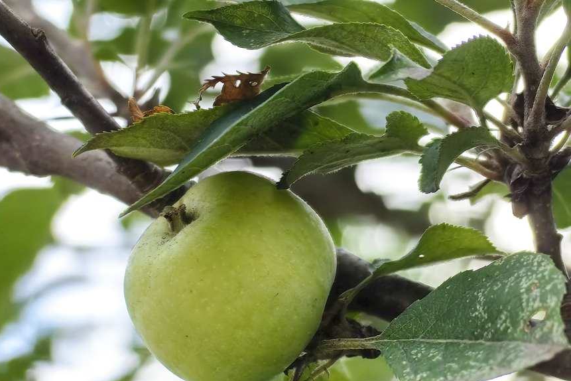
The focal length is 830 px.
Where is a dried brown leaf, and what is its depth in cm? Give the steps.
Pixel: (234, 86)
Endpoints: (193, 102), (270, 68)
Size in the image = sqrt((270 - 193)**2 + (102 - 68)**2) = 84 px
Physical size ~ 2.4 cm
Depth = focal length * physical size / size in the image = 830 * 2.4 / 84 = 23.7 cm
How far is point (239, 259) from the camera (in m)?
0.23
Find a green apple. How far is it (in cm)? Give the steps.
Pixel: (231, 282)
Endpoints: (174, 372), (286, 190)
Size in the image = sqrt((286 - 174)**2 + (372 - 190)**2) = 214 px
Physical size ~ 6.2 cm
Depth = focal length * physical size / size in the image = 830 * 6.2 / 214 = 24.0 cm
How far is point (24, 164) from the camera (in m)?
0.34
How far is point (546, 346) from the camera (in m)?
0.19
